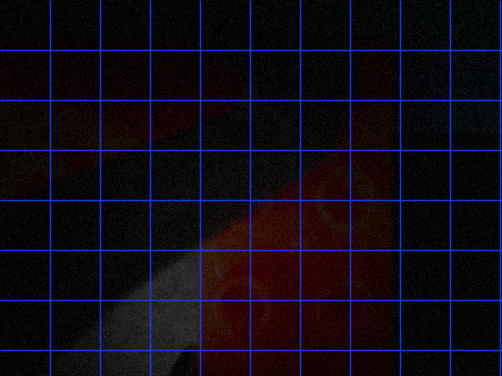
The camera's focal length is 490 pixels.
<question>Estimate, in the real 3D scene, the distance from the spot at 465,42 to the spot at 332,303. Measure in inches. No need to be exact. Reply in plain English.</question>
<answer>Somewhere around 2 inches.</answer>
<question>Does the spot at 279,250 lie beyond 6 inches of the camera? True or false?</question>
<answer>False</answer>
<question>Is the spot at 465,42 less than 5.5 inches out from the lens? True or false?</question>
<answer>True</answer>
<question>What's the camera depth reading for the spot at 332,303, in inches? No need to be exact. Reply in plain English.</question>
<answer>Roughly 3 inches from the viewpoint.</answer>
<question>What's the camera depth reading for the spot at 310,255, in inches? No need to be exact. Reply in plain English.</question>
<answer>About 3 inches.</answer>
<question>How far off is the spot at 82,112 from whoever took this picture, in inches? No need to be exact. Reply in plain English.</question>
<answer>It's about 4 inches away.</answer>
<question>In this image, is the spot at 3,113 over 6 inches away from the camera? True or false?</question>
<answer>False</answer>
